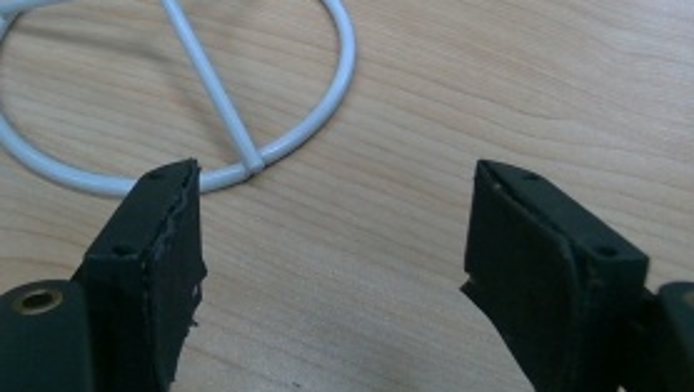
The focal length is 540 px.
From the lens, the surface at 473,338 is about fifteen centimetres away.
The camera sees the surface at 473,363 at a depth of fourteen centimetres.
Along the camera's viewing axis, the surface at 655,11 is twenty-four centimetres out.
